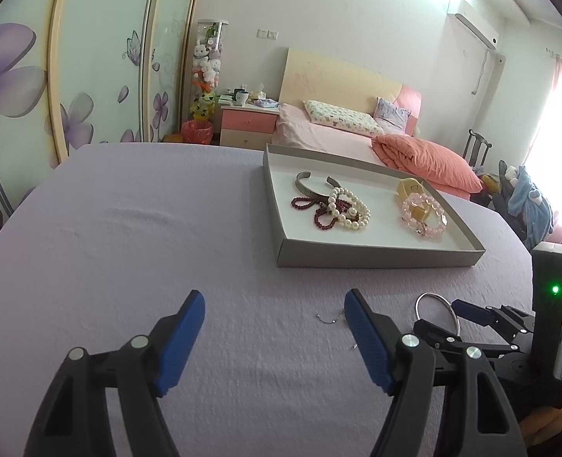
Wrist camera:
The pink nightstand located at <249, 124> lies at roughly 1794 mm from the camera.
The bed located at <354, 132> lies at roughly 1747 mm from the camera.
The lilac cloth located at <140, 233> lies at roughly 209 mm from the camera.
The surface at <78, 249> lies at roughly 173 mm from the camera.
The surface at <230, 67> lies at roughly 1727 mm from the camera.
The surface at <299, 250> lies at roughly 204 mm from the camera.
